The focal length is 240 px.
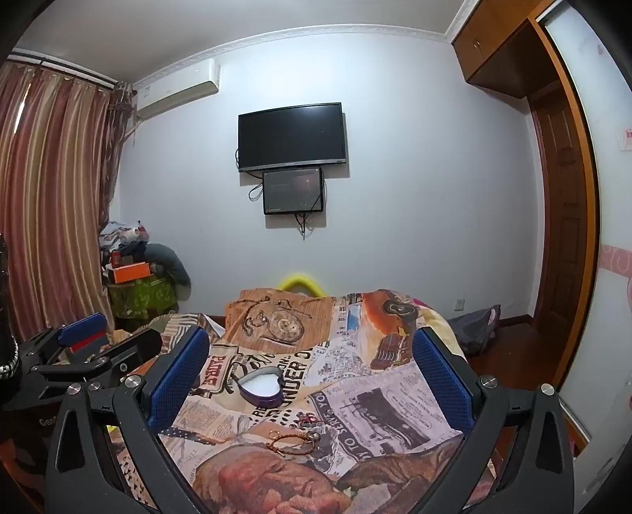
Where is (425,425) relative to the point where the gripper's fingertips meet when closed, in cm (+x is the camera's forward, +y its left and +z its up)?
(17.9, -19.7, -24.0)

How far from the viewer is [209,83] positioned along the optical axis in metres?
1.41

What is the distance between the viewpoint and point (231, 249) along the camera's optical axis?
1737mm

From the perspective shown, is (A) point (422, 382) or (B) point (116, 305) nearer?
(A) point (422, 382)

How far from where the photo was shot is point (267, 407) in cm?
42.0

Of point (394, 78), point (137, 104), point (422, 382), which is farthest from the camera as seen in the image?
point (137, 104)

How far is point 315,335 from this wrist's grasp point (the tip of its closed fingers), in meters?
0.74

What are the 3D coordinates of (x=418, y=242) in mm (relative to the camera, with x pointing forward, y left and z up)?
(1565, -763, 128)

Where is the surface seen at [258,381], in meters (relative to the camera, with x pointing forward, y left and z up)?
(0.477, 0.109, -0.260)

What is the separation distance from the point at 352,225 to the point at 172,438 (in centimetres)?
151.6

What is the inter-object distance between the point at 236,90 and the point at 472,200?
1.98m

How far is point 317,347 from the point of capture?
24.87 inches

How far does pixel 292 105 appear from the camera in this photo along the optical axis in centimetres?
148.7

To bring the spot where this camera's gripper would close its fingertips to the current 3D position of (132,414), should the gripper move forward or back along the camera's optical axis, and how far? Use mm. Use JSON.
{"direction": "back", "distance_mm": 82}

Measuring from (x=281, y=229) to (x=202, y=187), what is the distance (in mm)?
712

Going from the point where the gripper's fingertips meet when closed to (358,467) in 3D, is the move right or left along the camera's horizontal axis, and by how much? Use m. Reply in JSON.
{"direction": "right", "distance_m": 0.062}

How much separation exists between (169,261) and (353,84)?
1880 millimetres

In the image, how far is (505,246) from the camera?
4.811 feet

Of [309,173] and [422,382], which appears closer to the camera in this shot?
[422,382]

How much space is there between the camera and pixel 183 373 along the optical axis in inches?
3.17

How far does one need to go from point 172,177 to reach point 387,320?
1.88 m

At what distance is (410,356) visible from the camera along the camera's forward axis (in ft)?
1.98

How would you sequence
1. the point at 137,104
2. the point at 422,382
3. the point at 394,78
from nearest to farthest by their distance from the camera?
the point at 422,382 → the point at 394,78 → the point at 137,104

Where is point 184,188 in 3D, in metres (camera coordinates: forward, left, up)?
(1.698, 0.983, 0.576)

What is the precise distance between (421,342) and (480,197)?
1881 millimetres

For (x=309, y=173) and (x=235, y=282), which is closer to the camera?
(x=309, y=173)

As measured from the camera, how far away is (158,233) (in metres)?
1.79
